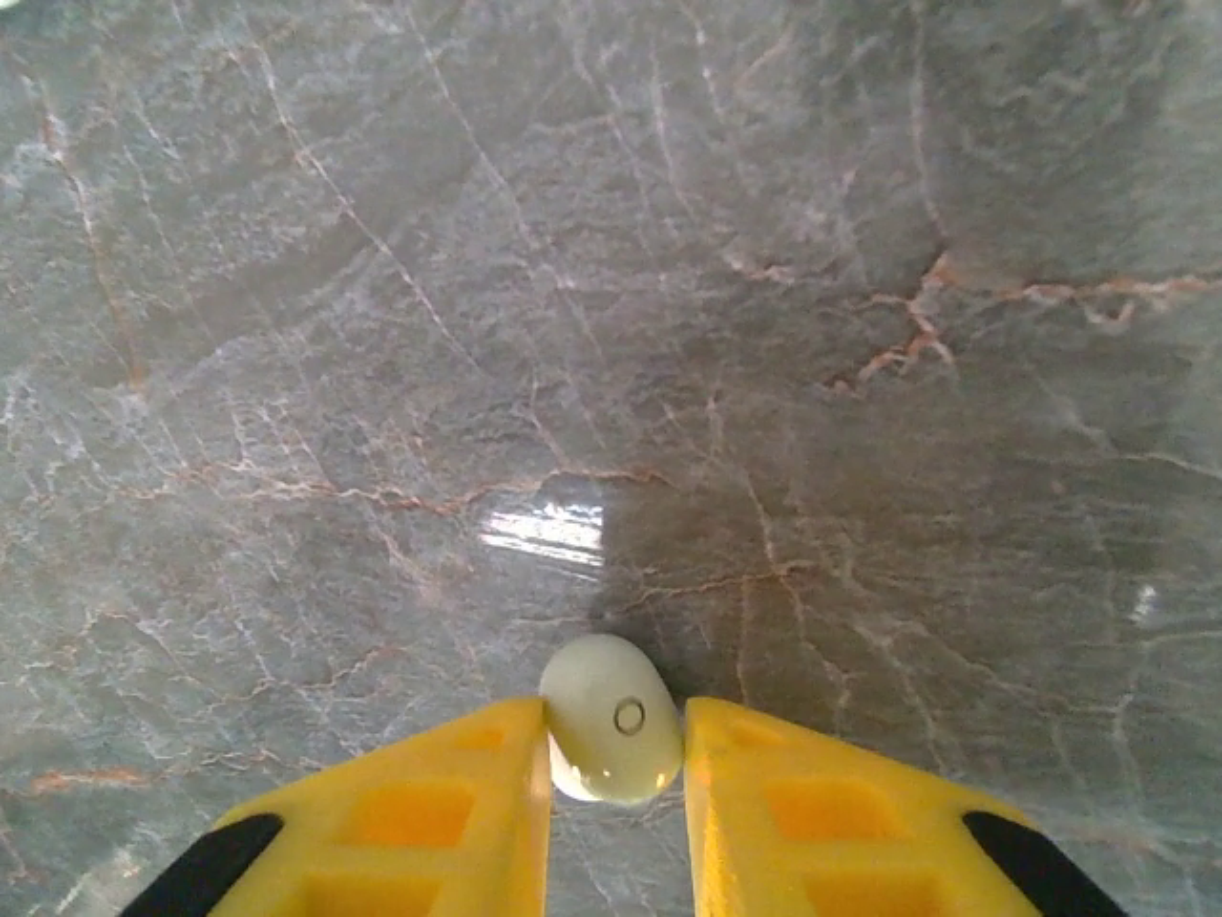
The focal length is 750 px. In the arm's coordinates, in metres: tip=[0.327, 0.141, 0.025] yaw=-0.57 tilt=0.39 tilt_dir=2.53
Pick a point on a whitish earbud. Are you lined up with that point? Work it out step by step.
Whitish earbud: at (610, 742)
Where the gripper would land: (621, 733)
Error right in the image ≈ 0.000 m
Error up in the image ≈ 0.002 m
Image right, in the arm's axes = (cos(yaw), sin(yaw)) = (cos(-0.57), sin(-0.57)) = (0.842, -0.540)
Image up, in the arm's axes = (-sin(yaw), cos(yaw)) = (0.540, 0.842)
Move = error right * image right + error up * image up = 0.000 * (0.842, -0.540) + 0.002 * (0.540, 0.842) = (0.001, 0.002) m
Goal = tip + move = (0.327, 0.141) + (0.001, 0.002) = (0.328, 0.143) m
Distance to move = sqrt(0.001^2 + 0.002^2) = 0.002 m
Lined up (within 0.02 m)? 0.002 < 0.02, so yes
